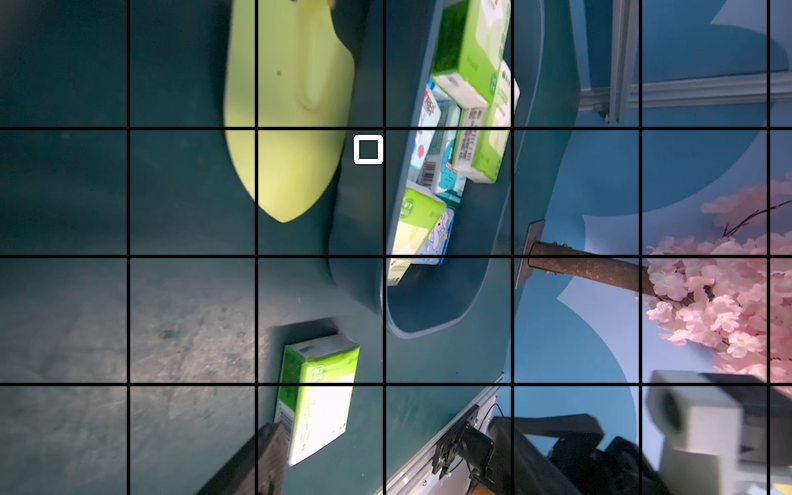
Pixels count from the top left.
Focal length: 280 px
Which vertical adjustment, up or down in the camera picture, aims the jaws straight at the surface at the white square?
Go up.
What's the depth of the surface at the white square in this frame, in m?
Maybe 0.161m.
